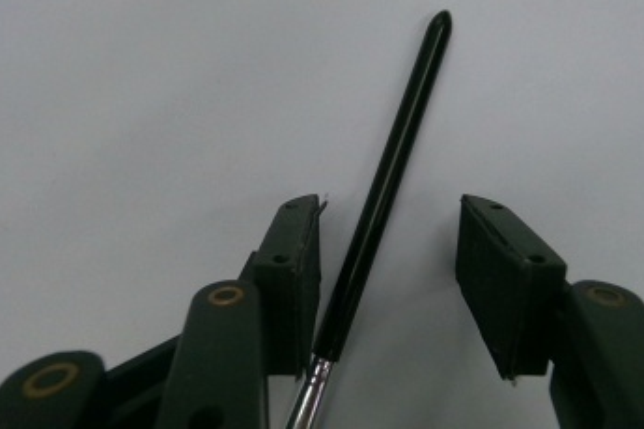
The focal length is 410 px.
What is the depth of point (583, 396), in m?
0.06
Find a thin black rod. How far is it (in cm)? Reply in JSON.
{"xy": [335, 329], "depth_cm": 10.6}
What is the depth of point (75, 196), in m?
0.12
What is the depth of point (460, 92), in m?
0.12
